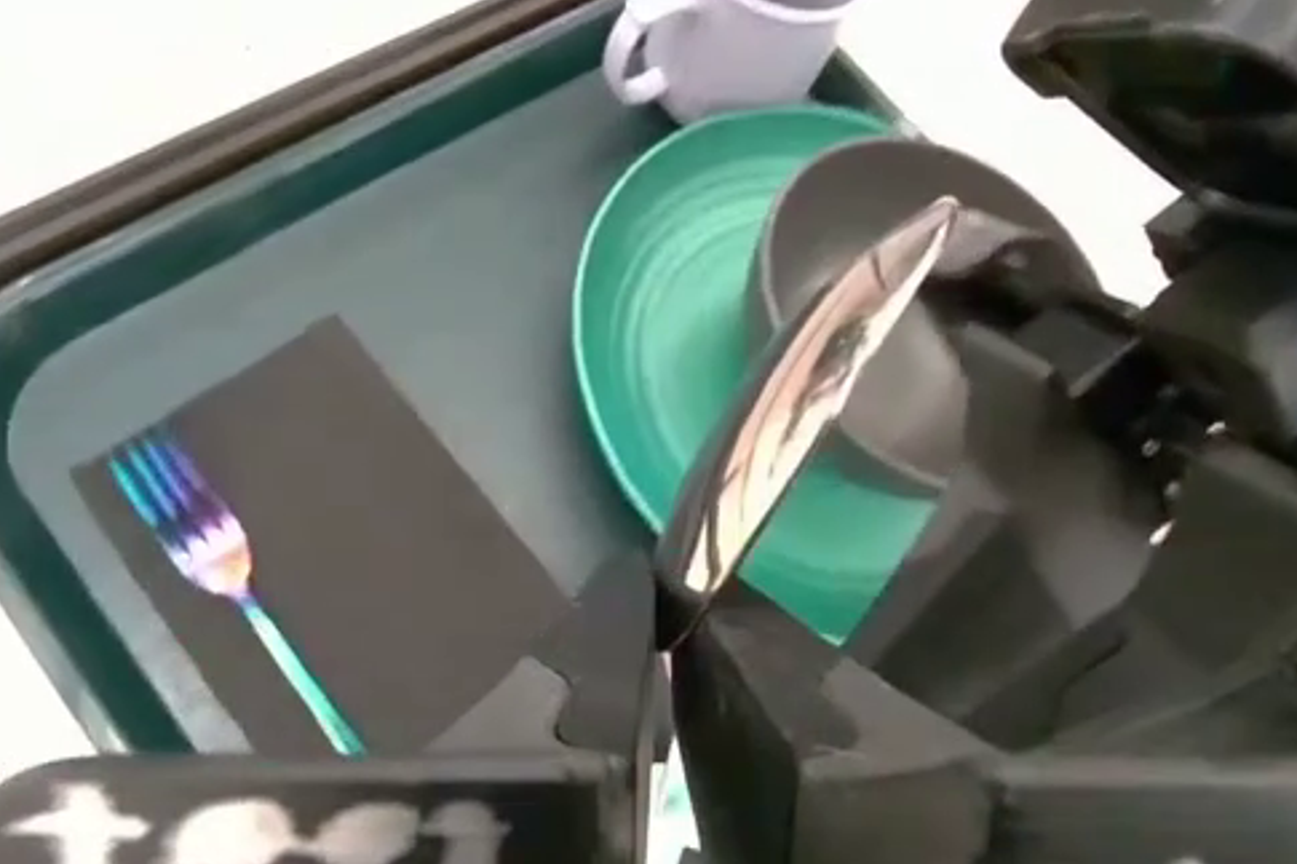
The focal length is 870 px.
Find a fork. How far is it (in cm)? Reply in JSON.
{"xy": [209, 552], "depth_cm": 31.2}
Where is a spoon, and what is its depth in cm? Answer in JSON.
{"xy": [814, 389], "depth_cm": 9.4}
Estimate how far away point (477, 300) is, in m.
0.373
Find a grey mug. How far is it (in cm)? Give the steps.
Pixel: (758, 14)
Edges: (611, 36), (835, 36)
Apparent size = 835 - 611 = 224 px
True size ≈ 9.4 cm
Depth = focal length · true size / apparent size = 870 · 9.4 / 224 = 36.5 cm
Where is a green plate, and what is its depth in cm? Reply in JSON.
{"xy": [661, 298], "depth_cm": 37.3}
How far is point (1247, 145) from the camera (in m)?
0.100
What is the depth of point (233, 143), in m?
0.357
